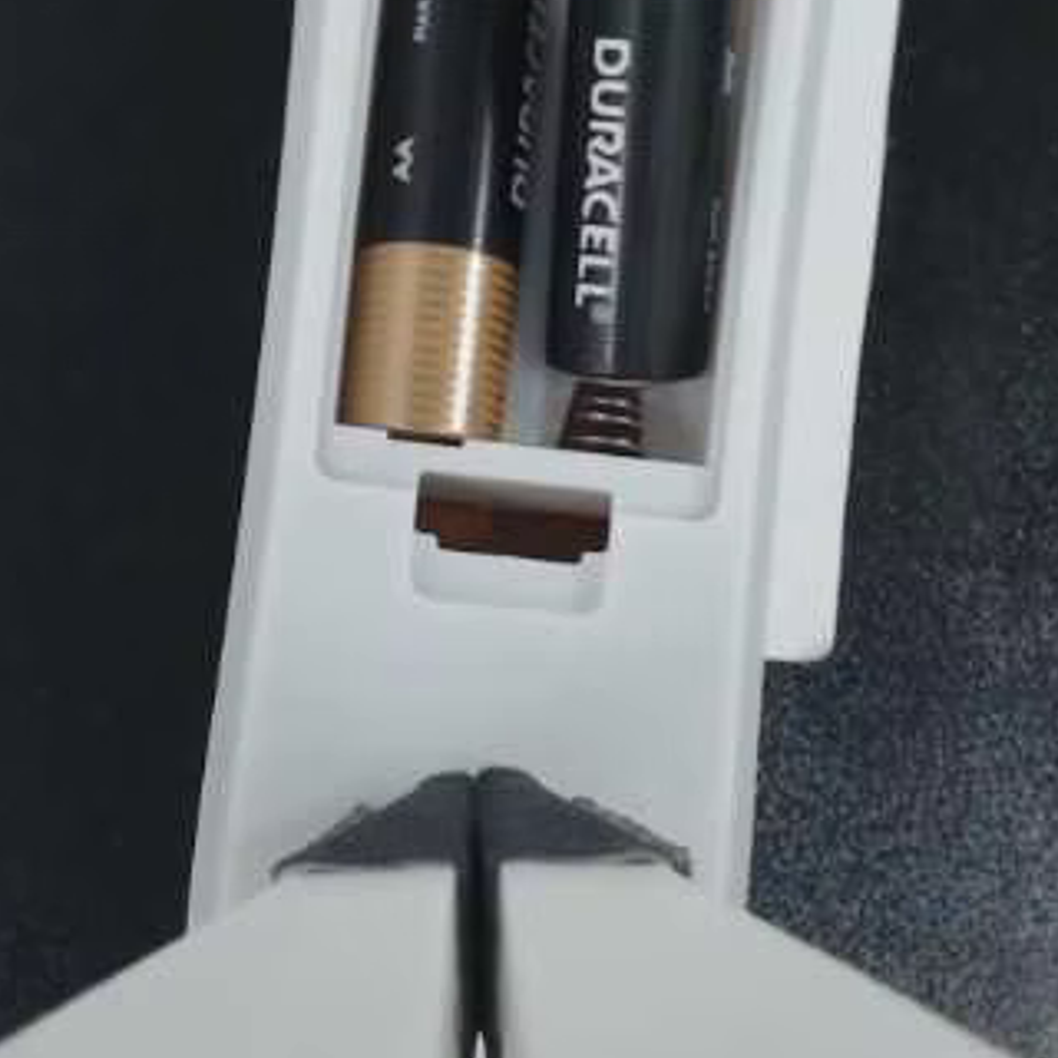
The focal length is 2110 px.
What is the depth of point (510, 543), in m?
0.18
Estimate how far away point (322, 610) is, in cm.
17.0
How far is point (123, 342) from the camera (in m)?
0.20
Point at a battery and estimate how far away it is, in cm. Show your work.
Location: (464, 11)
Edge pixels: (365, 181), (530, 197)
Apparent size = √((530 − 365)² + (197 − 181)²) = 166 px
True size ≈ 1.4 cm
Distance from the camera = focal length × true size ÷ apparent size = 2110 × 1.4 ÷ 166 = 17.8 cm
